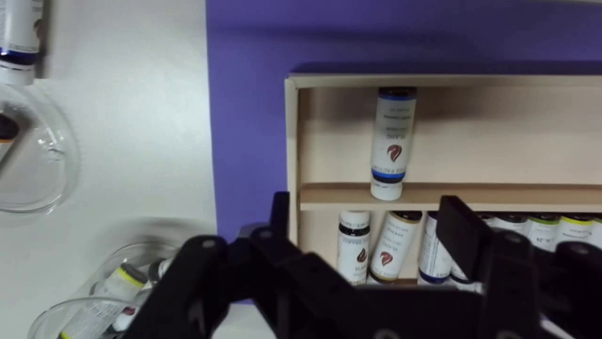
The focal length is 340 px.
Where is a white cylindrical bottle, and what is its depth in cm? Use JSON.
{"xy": [396, 107], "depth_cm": 22.1}
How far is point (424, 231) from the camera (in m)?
0.266
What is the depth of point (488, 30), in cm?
22.1
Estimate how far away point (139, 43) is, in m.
0.225
